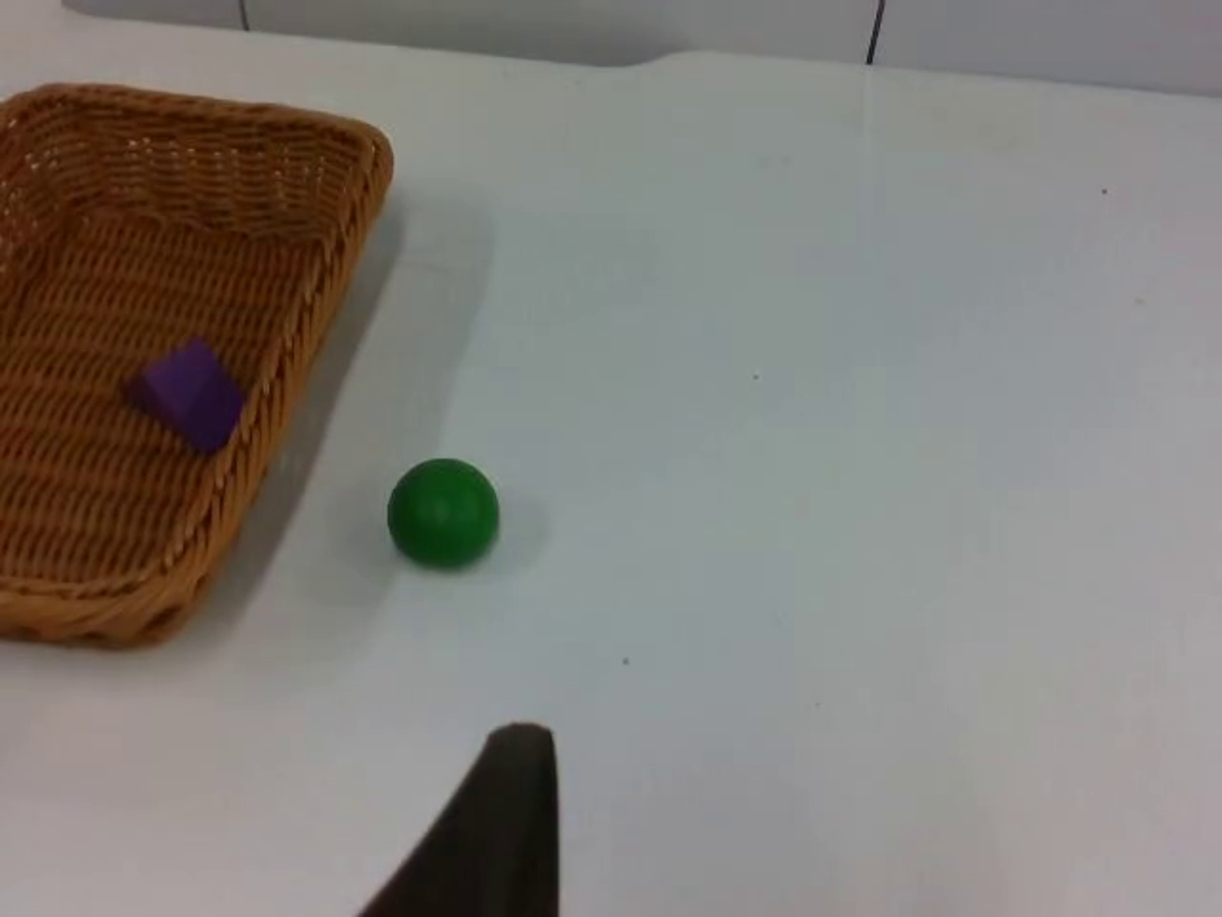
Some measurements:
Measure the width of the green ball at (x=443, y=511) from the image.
About 0.043 metres across.
